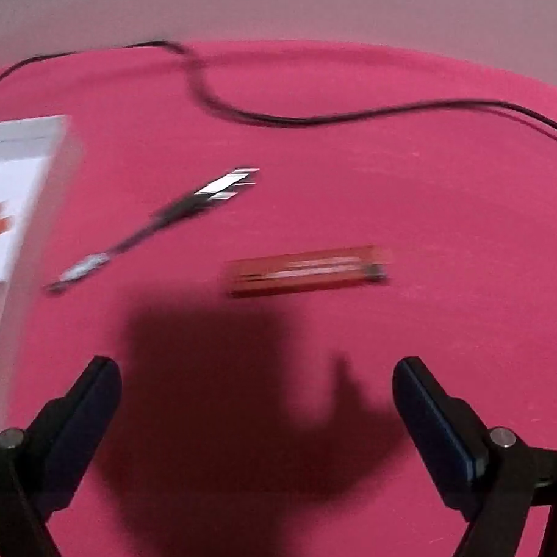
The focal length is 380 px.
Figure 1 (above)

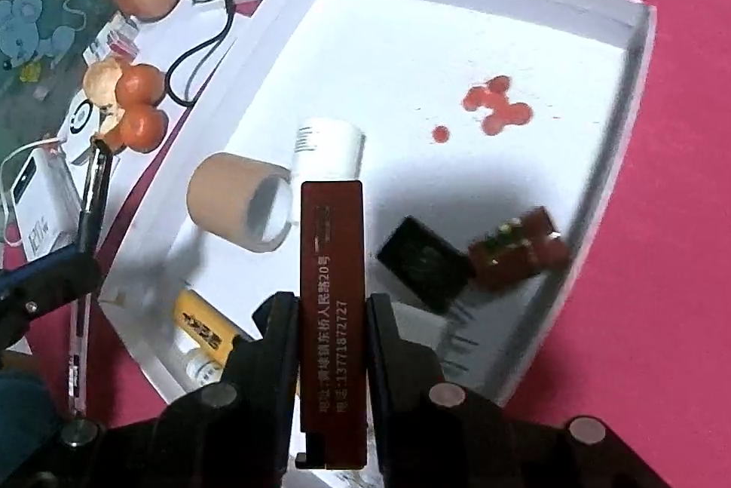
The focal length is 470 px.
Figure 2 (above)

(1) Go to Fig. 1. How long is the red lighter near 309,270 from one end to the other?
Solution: 8.1 centimeters
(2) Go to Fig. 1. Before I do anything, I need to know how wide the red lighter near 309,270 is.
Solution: 2.0 centimeters
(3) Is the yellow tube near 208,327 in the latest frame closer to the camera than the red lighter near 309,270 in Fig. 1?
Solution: no
